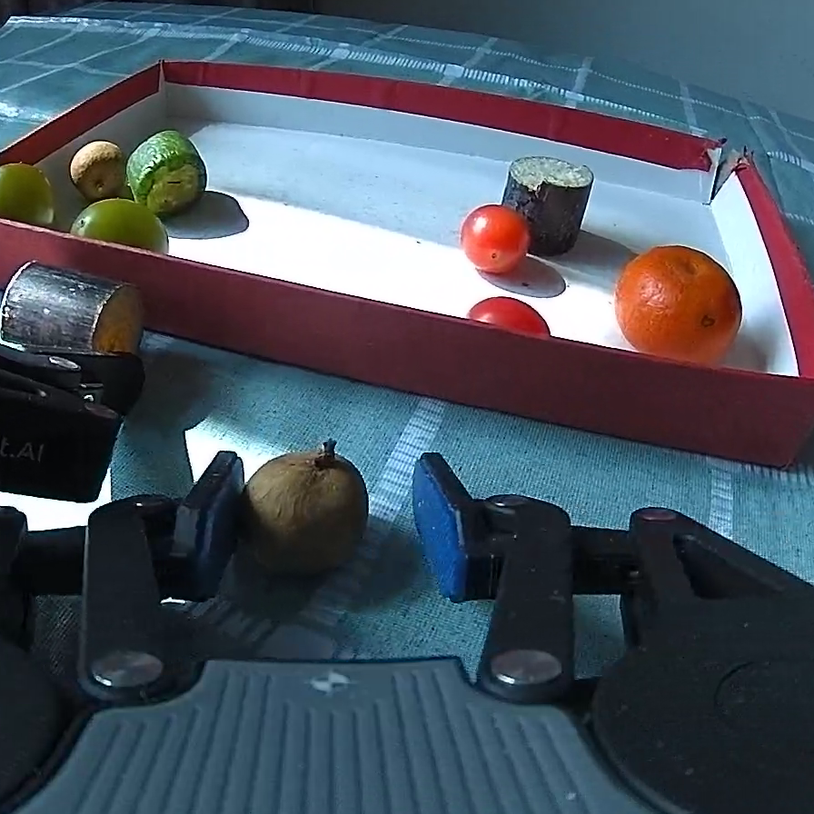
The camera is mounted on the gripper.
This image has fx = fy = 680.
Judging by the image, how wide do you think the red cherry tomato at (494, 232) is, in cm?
2.5

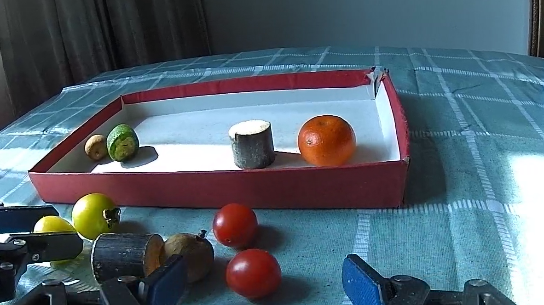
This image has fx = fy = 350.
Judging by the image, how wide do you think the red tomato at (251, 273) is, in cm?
2.6

